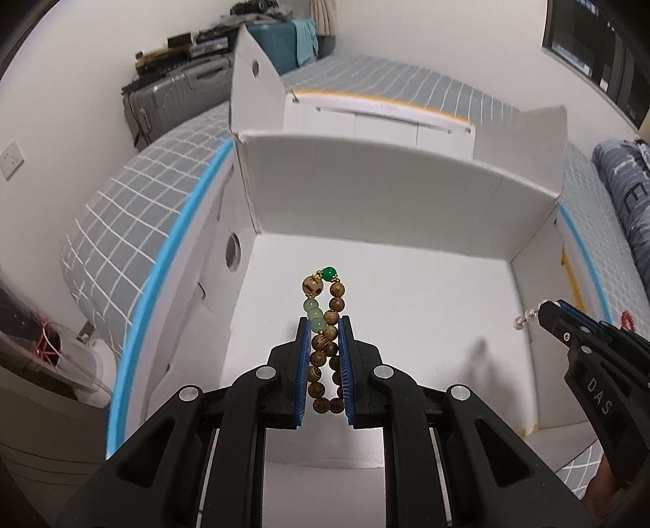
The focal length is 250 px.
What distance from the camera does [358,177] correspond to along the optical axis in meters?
0.198

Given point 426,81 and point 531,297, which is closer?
point 531,297

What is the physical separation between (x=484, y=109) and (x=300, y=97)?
0.800 m

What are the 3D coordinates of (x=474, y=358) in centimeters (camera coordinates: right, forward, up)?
(14.5, 19.6, -8.8)

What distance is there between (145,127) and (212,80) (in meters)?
0.245

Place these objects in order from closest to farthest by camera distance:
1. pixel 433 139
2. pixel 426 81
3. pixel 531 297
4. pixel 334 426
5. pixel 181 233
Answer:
pixel 181 233, pixel 334 426, pixel 531 297, pixel 433 139, pixel 426 81

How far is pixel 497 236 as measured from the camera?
23.0cm

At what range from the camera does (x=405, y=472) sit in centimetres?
3.8

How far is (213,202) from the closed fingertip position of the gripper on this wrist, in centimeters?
10.8

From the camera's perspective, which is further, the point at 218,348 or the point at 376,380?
the point at 218,348

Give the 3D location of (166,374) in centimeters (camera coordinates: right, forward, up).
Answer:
(-8.5, 10.6, -5.9)

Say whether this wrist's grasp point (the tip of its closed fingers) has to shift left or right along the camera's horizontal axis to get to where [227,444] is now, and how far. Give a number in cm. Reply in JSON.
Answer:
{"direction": "left", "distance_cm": 2.2}

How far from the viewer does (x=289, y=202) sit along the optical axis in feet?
0.745

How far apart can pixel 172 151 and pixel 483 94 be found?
1170 millimetres

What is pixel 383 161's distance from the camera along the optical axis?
0.600ft

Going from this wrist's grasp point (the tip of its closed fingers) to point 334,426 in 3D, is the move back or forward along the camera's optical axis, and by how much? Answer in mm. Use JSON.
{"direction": "forward", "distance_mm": 34}

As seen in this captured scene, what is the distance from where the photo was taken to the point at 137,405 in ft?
0.255

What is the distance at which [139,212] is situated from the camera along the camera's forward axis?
279 mm

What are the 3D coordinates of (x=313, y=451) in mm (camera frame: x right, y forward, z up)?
(-8, 153, -142)

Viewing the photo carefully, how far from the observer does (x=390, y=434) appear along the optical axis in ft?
0.172

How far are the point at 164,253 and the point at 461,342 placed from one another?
0.247 m

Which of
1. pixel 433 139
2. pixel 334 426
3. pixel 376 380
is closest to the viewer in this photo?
pixel 376 380

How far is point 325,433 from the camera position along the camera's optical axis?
0.162m

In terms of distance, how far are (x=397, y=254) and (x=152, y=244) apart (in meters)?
0.286

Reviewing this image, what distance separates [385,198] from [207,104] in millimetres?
687

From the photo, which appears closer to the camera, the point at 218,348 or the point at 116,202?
the point at 218,348

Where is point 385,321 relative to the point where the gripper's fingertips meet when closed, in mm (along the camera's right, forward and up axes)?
(56, 86, -15)
